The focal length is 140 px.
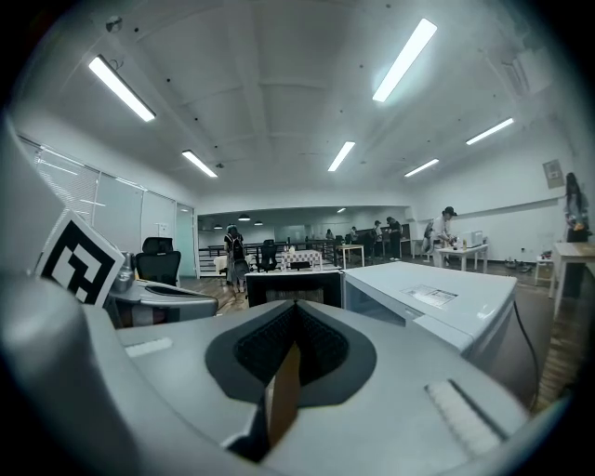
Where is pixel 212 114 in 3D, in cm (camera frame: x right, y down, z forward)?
(-172.7, -238.8, 209.0)

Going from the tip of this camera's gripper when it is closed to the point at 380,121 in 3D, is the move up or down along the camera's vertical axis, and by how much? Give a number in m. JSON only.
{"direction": "up", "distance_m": 2.493}

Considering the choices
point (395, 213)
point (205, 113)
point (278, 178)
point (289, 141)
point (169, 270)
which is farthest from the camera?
point (395, 213)

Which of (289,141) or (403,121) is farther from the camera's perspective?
(289,141)

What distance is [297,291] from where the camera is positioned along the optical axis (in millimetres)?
494

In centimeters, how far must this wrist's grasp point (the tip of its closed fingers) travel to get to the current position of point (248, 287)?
45.1

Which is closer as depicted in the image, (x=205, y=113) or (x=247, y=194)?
(x=205, y=113)

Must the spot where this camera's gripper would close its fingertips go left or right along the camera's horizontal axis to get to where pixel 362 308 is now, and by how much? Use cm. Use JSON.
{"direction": "right", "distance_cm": 25.5}

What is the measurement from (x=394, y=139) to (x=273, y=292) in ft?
14.095

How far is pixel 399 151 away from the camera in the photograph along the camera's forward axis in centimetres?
316.0

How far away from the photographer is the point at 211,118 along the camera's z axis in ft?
7.141

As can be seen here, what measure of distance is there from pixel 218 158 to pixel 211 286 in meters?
3.608

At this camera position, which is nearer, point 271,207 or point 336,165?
point 336,165

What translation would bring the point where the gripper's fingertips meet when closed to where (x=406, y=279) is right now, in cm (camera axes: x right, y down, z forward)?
(28.3, 6.5, 18.8)

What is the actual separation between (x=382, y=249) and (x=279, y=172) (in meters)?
4.587

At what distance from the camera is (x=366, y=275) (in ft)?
1.268

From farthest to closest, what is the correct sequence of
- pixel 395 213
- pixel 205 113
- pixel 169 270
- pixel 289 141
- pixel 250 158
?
pixel 395 213 → pixel 250 158 → pixel 289 141 → pixel 205 113 → pixel 169 270

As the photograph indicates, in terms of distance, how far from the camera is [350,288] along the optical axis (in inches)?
18.10

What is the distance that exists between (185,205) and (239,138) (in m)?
2.490

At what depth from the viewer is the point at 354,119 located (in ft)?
7.998

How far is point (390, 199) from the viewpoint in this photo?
4571 mm

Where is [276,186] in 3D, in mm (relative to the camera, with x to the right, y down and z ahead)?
(-671, -1468, 4326)

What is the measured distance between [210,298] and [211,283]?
4210 millimetres

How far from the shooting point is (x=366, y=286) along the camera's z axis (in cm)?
31.7

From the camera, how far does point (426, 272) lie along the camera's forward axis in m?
0.309

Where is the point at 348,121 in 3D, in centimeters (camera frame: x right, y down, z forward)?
(110.5, -243.9, 251.8)

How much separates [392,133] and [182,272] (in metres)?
6.638
